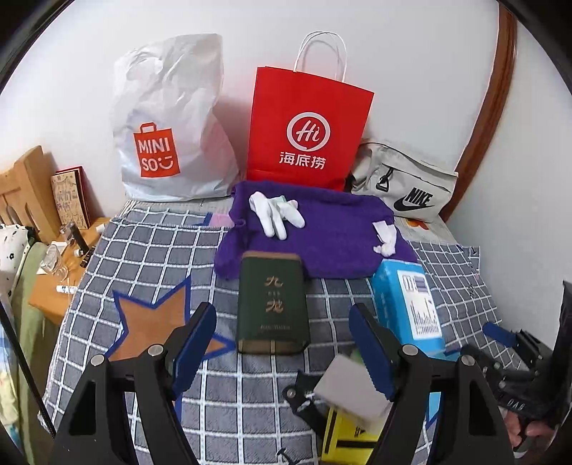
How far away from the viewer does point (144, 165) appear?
319 millimetres

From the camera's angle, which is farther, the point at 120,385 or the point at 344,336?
the point at 344,336

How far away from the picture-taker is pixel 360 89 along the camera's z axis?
31.7cm

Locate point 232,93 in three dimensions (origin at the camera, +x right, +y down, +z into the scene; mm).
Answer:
(-115, -354, 400)

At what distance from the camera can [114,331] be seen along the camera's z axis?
0.218 metres

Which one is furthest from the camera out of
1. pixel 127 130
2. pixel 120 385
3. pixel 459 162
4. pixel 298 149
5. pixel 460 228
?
pixel 460 228

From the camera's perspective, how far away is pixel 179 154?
1.020 feet

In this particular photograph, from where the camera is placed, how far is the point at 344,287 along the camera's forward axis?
1.130 feet

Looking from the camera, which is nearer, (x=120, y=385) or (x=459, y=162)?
(x=120, y=385)

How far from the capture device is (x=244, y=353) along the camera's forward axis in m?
0.249

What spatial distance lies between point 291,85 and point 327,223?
0.283m

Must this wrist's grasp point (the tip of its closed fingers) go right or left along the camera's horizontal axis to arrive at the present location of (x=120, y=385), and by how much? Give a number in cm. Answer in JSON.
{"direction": "left", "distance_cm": 6.2}

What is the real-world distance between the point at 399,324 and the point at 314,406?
0.153m

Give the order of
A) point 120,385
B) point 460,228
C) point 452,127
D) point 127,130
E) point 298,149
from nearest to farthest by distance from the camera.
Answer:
point 120,385 → point 127,130 → point 298,149 → point 452,127 → point 460,228

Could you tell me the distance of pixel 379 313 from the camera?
315 mm

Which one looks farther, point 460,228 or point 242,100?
point 460,228

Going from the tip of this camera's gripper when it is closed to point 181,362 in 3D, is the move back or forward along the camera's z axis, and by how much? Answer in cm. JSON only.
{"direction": "back", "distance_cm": 6.3}

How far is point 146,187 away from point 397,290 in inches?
19.00

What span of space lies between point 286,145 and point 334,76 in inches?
8.94

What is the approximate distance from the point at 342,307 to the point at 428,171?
0.439m

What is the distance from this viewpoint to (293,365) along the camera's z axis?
0.816 feet

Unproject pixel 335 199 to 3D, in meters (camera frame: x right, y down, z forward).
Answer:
(0.120, -0.112, 0.478)

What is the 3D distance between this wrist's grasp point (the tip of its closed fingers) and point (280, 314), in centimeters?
10.5

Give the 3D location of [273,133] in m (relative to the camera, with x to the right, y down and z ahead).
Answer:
(-0.018, -0.224, 0.387)

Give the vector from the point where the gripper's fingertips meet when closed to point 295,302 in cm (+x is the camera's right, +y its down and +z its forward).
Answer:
(1.5, 2.5, 11.3)

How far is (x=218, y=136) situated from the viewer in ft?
1.153

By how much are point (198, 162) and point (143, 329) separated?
278 millimetres
